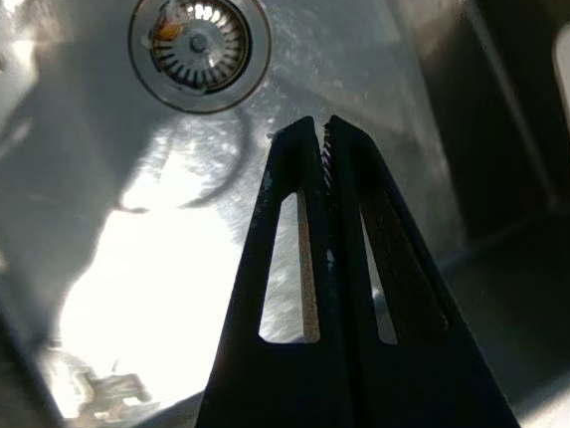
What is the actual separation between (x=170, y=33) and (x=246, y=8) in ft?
0.23

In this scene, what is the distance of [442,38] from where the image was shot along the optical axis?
0.59 metres

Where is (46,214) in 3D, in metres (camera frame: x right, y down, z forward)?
(-0.191, 0.000, 0.516)

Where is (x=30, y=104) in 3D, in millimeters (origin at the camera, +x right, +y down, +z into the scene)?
(-204, -88, 510)

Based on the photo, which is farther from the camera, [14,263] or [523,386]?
[14,263]

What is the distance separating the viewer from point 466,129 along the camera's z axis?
0.60m

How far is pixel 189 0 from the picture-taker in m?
0.53

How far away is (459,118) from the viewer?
0.60 m

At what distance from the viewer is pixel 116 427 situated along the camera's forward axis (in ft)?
1.74

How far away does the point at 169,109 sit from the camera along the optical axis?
538 mm

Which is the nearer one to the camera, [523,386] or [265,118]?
[523,386]

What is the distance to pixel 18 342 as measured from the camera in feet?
1.67

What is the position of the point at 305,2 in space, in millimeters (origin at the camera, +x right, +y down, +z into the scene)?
(19, -185, 560)

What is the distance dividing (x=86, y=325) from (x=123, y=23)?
0.25 meters

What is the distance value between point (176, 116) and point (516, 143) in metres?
0.31

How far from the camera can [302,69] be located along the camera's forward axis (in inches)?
22.16

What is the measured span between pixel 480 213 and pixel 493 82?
0.12 metres

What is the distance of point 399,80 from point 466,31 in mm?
79

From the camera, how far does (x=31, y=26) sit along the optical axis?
504mm

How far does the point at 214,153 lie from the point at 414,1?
22.9cm
